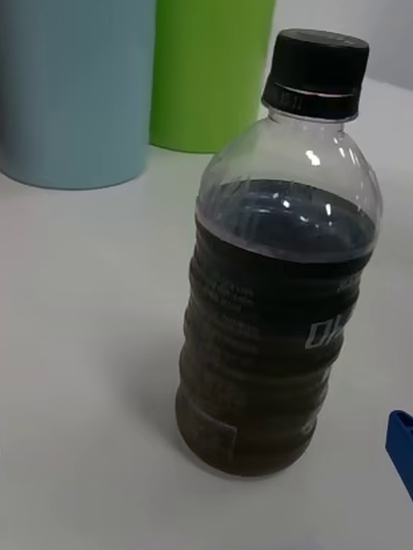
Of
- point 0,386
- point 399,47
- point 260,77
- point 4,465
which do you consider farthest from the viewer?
point 399,47

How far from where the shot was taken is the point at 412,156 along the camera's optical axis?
2.104 feet

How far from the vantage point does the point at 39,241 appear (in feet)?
1.320

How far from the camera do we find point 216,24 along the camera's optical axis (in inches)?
20.18

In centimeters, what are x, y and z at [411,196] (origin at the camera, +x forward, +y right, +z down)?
(53.4, 20.7, -8.0)

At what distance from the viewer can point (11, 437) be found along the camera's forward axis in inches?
9.66

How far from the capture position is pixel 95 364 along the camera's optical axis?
29.1 centimetres

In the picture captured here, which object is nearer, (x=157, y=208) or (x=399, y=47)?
(x=157, y=208)

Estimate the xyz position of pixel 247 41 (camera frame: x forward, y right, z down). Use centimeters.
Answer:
(53.7, 4.1, -23.8)

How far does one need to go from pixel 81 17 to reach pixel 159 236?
0.583 feet

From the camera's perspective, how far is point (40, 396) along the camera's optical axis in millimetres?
269

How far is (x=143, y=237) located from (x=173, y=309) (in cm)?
9.8

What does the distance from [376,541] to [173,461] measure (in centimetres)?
9.4

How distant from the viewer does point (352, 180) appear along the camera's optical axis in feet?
0.580

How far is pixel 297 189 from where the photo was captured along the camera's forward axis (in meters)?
0.171

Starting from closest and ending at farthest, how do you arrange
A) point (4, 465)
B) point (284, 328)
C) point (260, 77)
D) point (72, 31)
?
point (284, 328), point (4, 465), point (72, 31), point (260, 77)

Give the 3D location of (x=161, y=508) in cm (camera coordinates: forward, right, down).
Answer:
(22.2, -1.9, 10.0)

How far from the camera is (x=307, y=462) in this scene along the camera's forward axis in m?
0.249

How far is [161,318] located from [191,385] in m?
0.106

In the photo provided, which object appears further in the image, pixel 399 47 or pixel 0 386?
pixel 399 47

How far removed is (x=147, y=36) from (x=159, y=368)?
0.304 m

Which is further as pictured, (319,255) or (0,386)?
(0,386)

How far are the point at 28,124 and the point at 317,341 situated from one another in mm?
353
